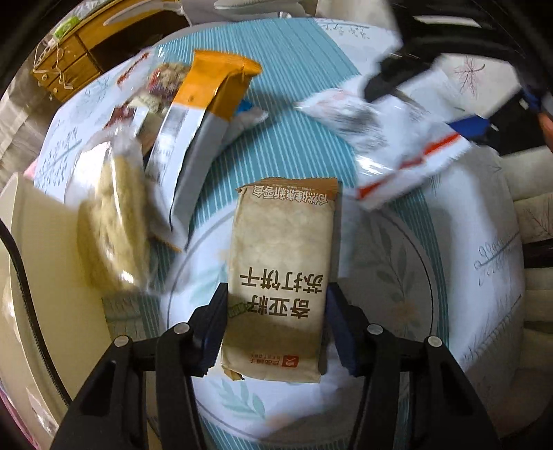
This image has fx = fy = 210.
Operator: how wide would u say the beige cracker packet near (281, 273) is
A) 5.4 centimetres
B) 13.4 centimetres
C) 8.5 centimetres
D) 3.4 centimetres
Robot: A
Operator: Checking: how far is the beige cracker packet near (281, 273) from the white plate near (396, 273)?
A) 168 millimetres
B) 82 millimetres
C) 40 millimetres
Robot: B
